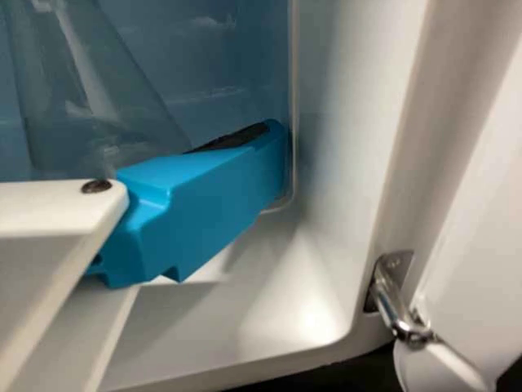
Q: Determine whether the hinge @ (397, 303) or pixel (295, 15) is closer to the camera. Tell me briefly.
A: Looking at the hinge @ (397, 303) and pixel (295, 15), what sits nearer the lens is the hinge @ (397, 303).
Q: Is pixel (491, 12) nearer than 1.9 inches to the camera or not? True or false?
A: false
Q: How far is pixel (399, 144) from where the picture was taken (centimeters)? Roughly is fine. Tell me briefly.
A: Relative to the camera, pixel (399, 144) sits at a depth of 8 centimeters.
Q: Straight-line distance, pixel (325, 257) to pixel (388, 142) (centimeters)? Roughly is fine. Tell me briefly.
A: In the real scene, pixel (325, 257) and pixel (388, 142) are separated by 7 centimeters, point to point.
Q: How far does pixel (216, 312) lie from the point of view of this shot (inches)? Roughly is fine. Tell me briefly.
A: In camera coordinates, pixel (216, 312) has a depth of 6 inches.
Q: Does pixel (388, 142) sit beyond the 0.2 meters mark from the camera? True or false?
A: false
